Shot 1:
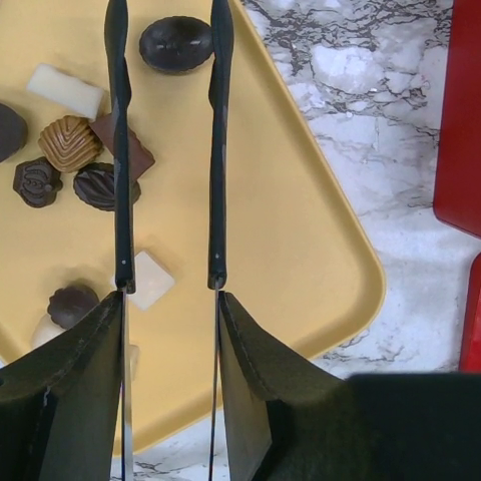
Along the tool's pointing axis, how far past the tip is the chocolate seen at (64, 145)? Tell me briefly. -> 9.8 centimetres or so.
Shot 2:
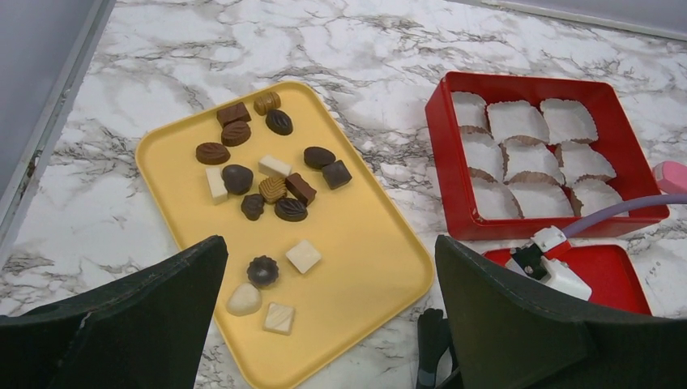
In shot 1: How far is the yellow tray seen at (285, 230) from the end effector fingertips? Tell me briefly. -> 12.4 centimetres.
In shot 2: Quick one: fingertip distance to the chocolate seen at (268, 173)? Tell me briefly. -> It's 26.4 centimetres.
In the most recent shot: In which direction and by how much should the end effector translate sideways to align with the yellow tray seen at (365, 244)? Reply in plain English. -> For the yellow tray seen at (365, 244): 2.8 centimetres to the right.
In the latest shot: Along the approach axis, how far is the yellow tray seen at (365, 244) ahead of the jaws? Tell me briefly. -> 13.0 centimetres ahead.
